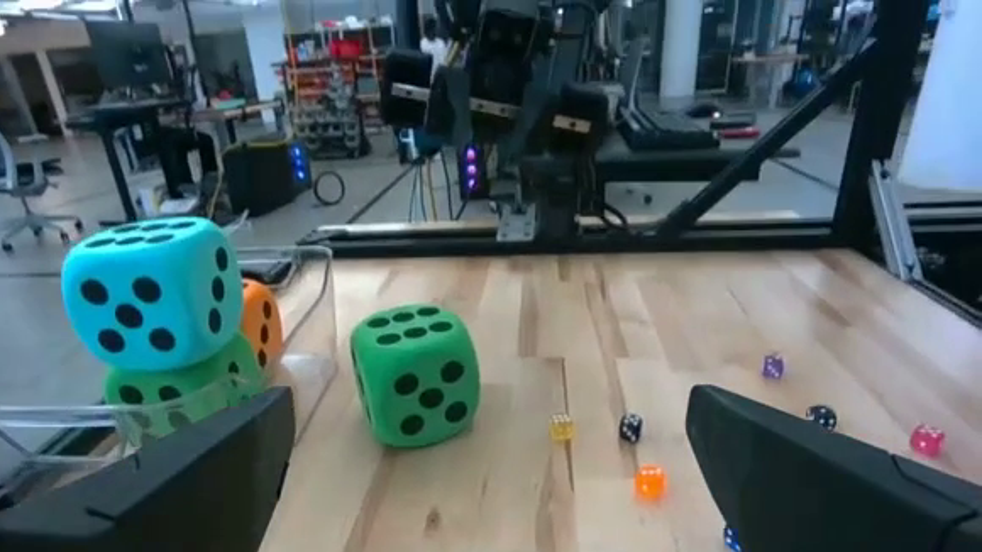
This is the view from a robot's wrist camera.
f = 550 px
1. If a background remover erased everything farther away than the nearer of the teal die near (153, 273) and the orange-red die near (261, 322), would the teal die near (153, 273) survive?
yes
2. Would tapping the teal die near (153, 273) from the right move it closer to the middle of the image?
no
3. If this photo were flipped horizontally, would the orange-red die near (261, 322) appear on the right or left side of the gripper?
right
